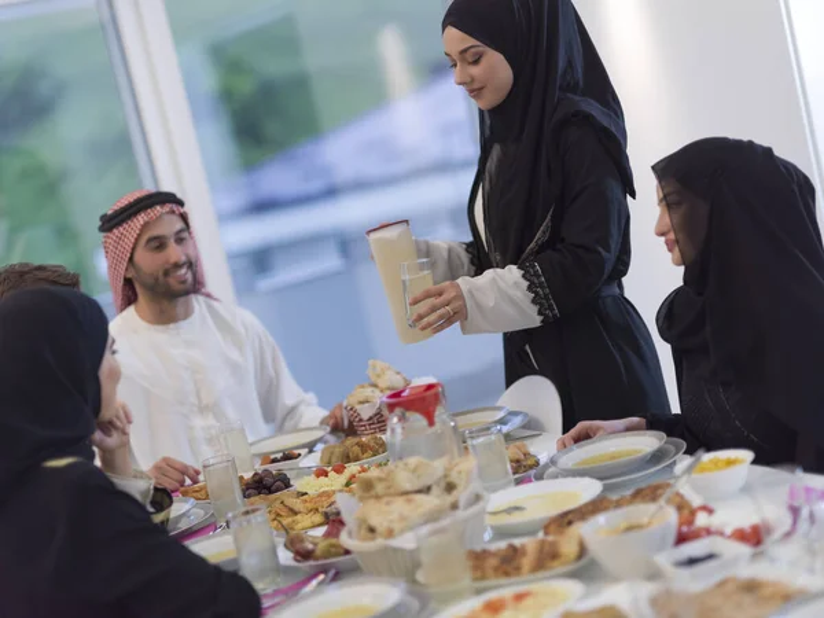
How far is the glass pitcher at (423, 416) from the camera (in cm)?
191.4
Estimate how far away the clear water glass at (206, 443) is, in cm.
397.1
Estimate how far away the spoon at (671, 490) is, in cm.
157.8
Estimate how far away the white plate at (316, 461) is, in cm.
283.8
